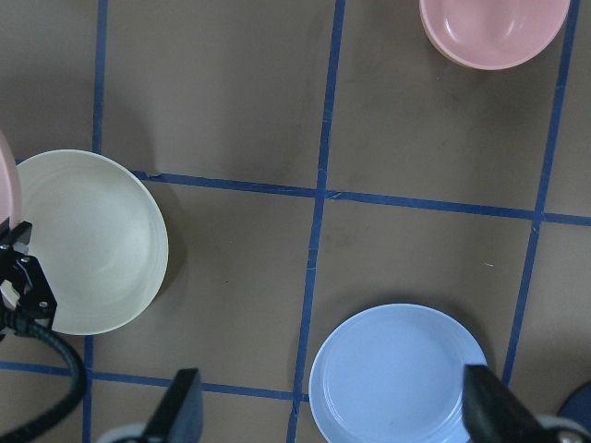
Along the approach direction, how far must the gripper still advance to reach the pink plate at pixel (485, 34)? (in cm)
29.8 cm.

how far sideways is the pink plate at pixel (485, 34) from the tool tip
(in cm)
17.7 cm right.

What vertical jog, in the gripper frame, puts the fingertips in line with the pink plate at pixel (485, 34)? (in cm)
21.5 cm up.

